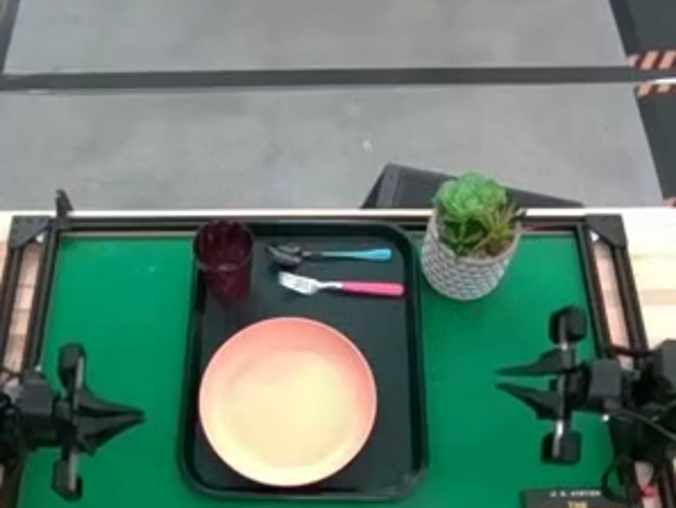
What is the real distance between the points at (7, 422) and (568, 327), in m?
0.665
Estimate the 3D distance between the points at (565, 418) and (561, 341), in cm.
9.4
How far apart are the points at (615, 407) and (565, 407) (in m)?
0.073
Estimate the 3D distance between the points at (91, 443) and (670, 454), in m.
0.732
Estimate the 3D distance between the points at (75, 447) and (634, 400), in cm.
65.5
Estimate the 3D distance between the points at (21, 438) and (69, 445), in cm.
5.5
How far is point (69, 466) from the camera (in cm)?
81.3
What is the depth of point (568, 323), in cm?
85.4
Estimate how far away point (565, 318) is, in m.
0.855
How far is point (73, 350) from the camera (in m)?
0.879
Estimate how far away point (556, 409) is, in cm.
83.5
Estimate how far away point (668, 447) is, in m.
0.914
